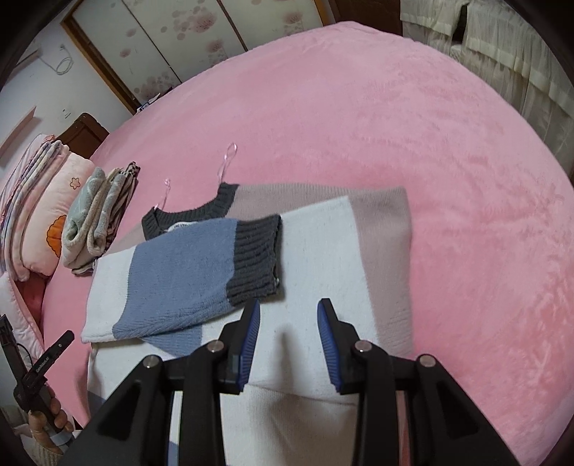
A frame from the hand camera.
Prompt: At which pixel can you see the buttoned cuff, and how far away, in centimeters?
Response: This photo doesn't show any buttoned cuff.

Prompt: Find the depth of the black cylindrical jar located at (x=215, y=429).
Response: The camera can't see the black cylindrical jar from here.

